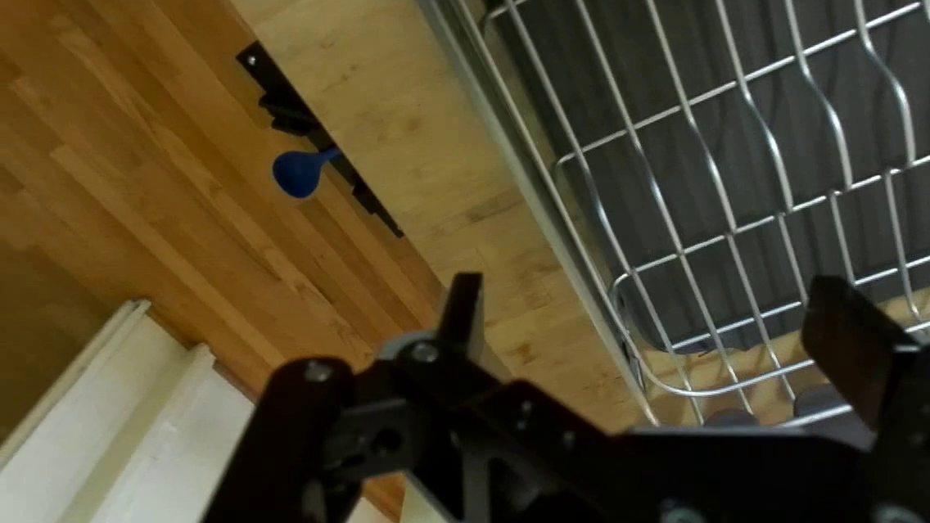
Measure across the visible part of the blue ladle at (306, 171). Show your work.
True size ≈ 7.5 cm
Edges: (305, 152), (309, 195)
Size in pixels = sqrt((309 - 305)^2 + (195 - 152)^2) = 43 px
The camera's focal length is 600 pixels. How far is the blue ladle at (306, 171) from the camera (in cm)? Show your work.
Depth = focal length * true size / size in pixels = 600 * 7.5 / 43 = 104.7 cm
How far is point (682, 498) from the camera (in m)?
0.072
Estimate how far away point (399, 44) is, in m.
0.344
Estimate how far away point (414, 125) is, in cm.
37.0
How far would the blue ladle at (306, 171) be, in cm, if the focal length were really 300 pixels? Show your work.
Depth = focal length * true size / size in pixels = 300 * 7.5 / 43 = 52.3 cm
